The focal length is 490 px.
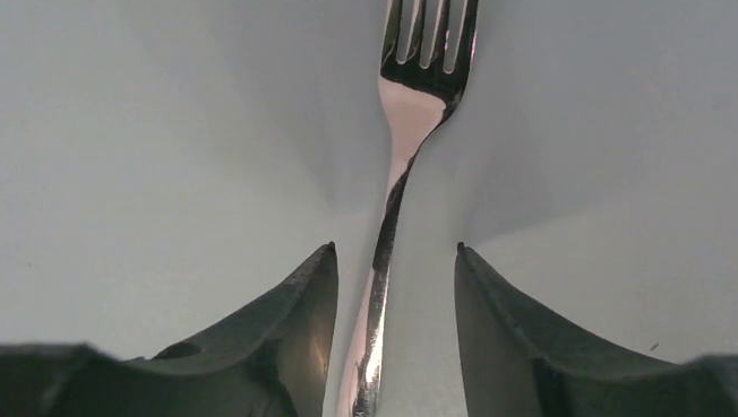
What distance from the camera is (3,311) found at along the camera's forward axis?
0.230 m

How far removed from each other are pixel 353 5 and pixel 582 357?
0.377 feet

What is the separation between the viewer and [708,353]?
0.140m

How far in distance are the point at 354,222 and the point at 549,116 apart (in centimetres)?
7.0

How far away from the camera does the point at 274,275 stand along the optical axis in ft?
0.589

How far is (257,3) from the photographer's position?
15.1 cm

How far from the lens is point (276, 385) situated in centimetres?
7.0

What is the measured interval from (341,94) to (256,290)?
0.081 meters

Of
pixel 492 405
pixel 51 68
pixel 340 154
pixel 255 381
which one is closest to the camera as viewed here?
pixel 255 381

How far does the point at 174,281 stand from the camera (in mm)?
194

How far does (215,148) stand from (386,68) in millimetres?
67

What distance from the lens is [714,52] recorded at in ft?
0.387

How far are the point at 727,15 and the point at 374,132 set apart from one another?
9.9 centimetres

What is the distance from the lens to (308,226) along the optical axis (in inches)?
6.66

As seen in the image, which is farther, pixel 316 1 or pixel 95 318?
pixel 95 318

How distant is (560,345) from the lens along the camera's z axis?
0.077 m

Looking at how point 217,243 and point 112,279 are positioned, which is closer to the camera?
point 217,243

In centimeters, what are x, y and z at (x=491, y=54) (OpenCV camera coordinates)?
(3.5, -4.3, 13.5)

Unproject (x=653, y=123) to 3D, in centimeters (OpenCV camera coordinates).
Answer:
(7.7, -2.3, 12.7)

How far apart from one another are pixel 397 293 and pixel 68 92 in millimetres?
140

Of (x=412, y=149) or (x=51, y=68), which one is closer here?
(x=412, y=149)

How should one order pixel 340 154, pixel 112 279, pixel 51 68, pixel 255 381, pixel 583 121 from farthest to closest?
pixel 112 279 → pixel 51 68 → pixel 340 154 → pixel 583 121 → pixel 255 381

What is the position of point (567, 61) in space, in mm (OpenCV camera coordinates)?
(54, -40, 129)
